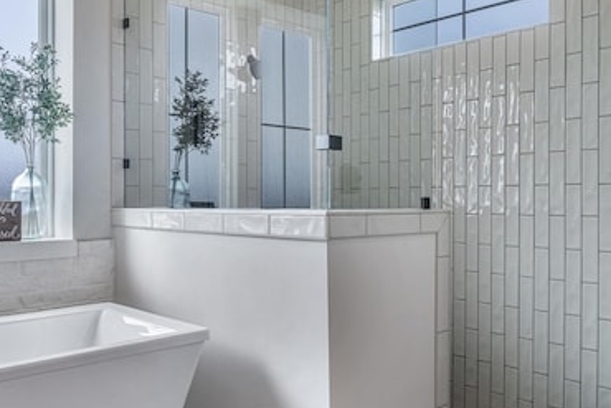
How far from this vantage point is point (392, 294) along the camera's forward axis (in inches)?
84.6

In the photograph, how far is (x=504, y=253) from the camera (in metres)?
2.83

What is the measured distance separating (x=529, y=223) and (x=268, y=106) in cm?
135

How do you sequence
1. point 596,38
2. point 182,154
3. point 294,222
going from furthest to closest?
1. point 182,154
2. point 596,38
3. point 294,222

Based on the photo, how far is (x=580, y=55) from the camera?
2.51 meters

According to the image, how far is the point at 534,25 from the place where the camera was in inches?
106

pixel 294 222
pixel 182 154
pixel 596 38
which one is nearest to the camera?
pixel 294 222

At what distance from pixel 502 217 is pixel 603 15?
1.02 meters

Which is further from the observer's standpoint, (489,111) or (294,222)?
(489,111)

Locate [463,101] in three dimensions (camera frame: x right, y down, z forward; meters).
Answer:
(0.82, -0.53, 2.97)

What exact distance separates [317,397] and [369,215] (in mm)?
643

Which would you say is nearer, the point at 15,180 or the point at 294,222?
the point at 294,222

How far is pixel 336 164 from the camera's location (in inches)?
88.4

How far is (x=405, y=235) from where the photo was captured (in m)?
2.20

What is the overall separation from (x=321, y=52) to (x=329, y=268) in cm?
88

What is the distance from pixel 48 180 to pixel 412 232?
1.92 m

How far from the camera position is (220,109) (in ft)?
8.80

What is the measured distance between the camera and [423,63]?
3073mm

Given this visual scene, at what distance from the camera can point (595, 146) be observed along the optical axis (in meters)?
2.47

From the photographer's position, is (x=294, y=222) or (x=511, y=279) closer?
(x=294, y=222)

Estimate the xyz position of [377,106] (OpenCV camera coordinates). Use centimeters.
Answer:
(34, -46, 274)

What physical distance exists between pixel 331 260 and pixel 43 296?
167 centimetres

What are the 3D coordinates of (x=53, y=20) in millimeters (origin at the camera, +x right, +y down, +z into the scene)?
(-1265, -931, 3116)
